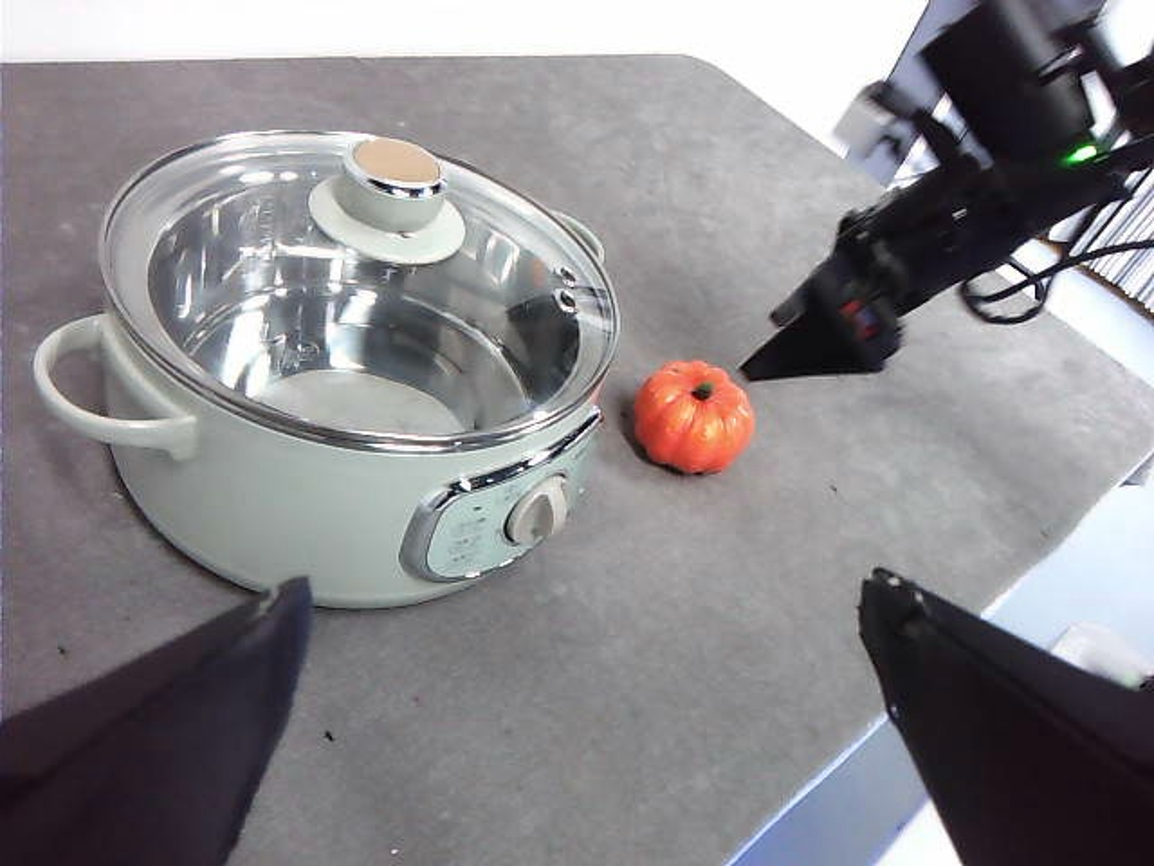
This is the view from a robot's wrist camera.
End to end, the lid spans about 242 millimetres.
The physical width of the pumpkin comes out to 81 millimetres.
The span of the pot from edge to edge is 243 millimetres.
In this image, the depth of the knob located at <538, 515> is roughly 402 millimetres.
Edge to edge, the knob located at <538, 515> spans 34 millimetres.
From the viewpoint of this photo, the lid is 482 millimetres away.
